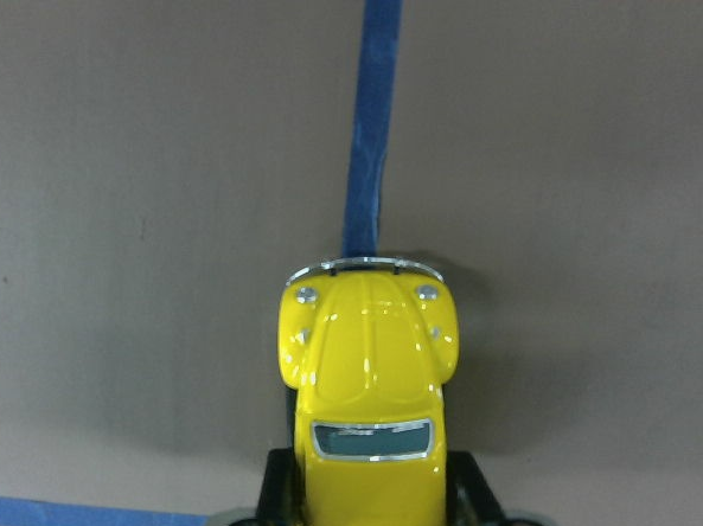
What horizontal-and-vertical displacement aligns the gripper with the car at pixel <369, 355>? No need to be exact. Spell it out.

left zero centimetres / up four centimetres

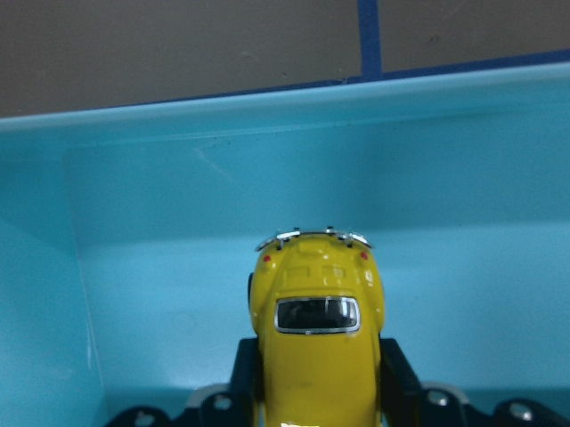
What horizontal-and-vertical displacement aligns the gripper with the yellow beetle car at pixel <316, 337>? No need to be exact. Spell it out.

left zero centimetres / up two centimetres

